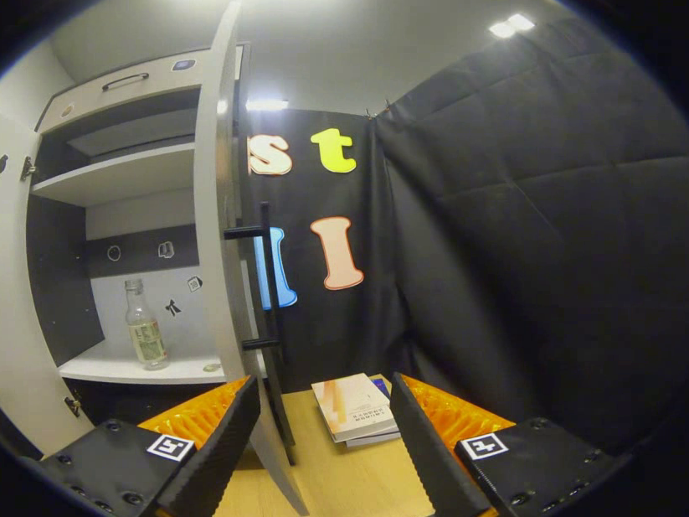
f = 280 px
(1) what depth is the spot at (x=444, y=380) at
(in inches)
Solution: 35.5 in
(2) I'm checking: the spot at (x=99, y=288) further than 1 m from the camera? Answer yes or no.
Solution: No
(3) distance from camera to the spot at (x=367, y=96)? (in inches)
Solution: 51.9 in
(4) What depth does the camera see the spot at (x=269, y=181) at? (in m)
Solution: 0.968 m
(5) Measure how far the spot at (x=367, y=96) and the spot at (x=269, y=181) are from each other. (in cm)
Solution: 94.2 cm
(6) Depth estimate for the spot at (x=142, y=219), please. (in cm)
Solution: 52.0 cm
